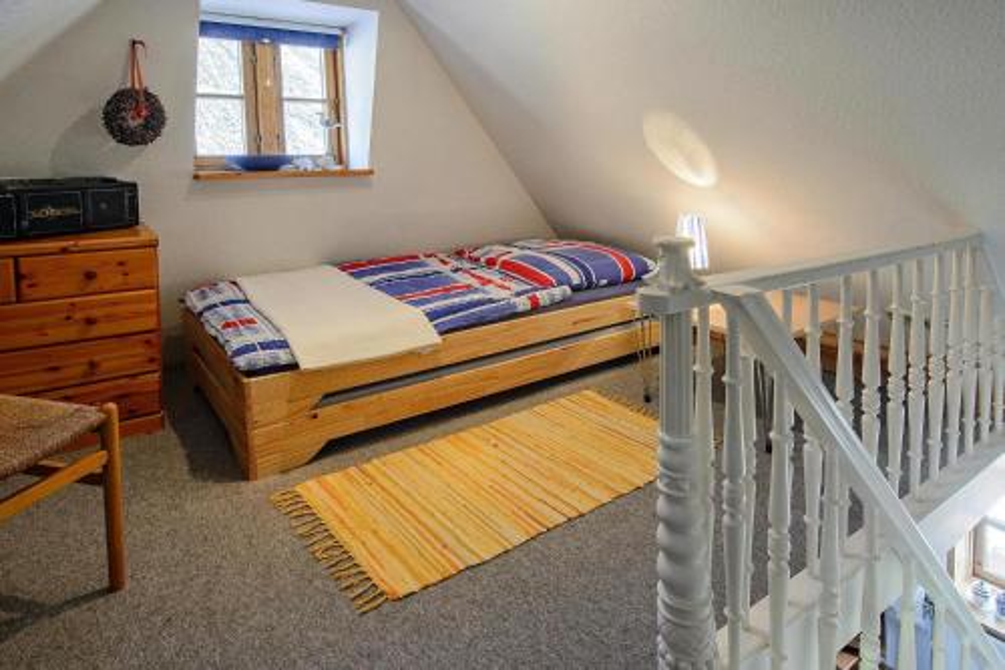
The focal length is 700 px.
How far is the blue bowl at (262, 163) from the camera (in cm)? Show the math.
Endpoints: (224, 163), (293, 161)
Physical size: about 33.6 cm
Size in the image = sqrt((293 - 224)^2 + (163 - 161)^2) = 69 px
Distance from the camera = focal length * physical size / size in the image = 700 * 33.6 / 69 = 340.9 cm
